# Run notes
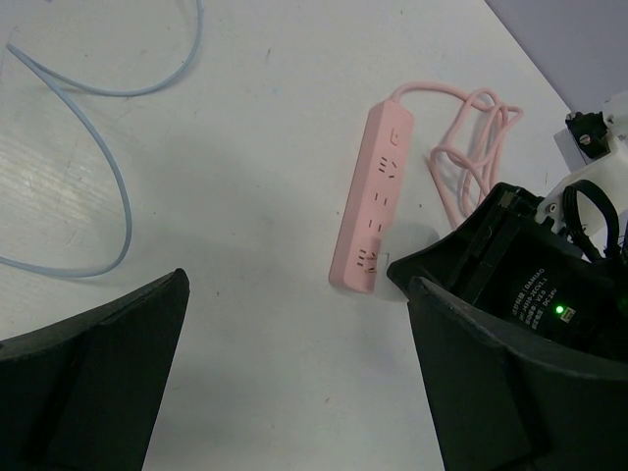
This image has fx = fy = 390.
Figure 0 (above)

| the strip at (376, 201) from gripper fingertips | 244 millimetres |
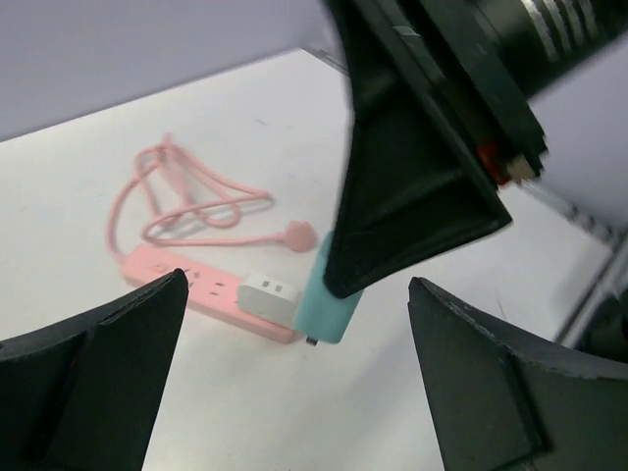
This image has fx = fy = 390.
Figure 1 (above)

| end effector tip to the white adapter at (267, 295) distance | 216 millimetres |
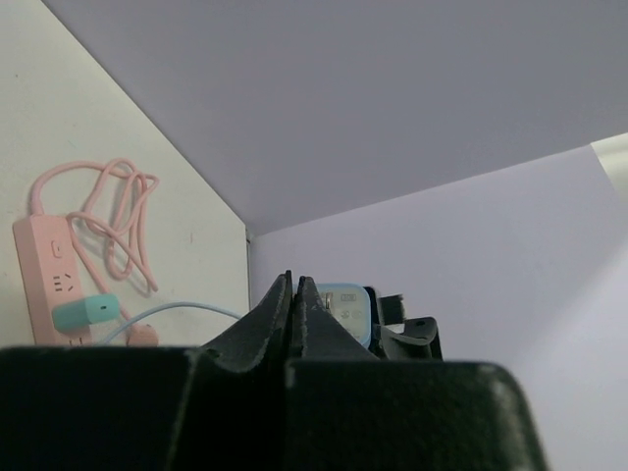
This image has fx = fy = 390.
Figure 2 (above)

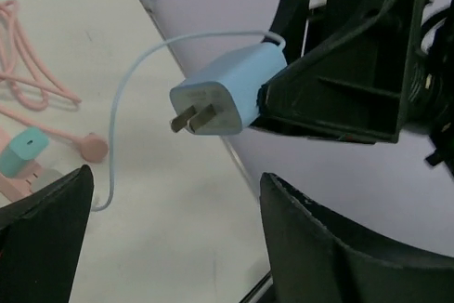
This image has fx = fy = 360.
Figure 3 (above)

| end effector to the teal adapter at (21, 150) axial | 139 millimetres |
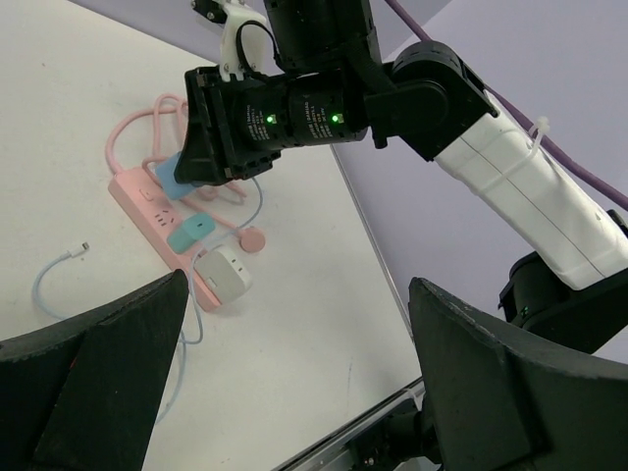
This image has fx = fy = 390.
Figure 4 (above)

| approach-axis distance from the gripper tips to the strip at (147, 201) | 249 millimetres |
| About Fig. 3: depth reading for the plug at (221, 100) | 158 millimetres |
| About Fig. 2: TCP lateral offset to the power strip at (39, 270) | 267 millimetres to the left |
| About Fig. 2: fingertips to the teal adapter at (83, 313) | 311 millimetres |
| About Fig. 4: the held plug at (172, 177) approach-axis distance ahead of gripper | 231 millimetres |
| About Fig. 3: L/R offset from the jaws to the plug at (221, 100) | 19 millimetres to the right |
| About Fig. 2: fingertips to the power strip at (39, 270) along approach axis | 131 millimetres |
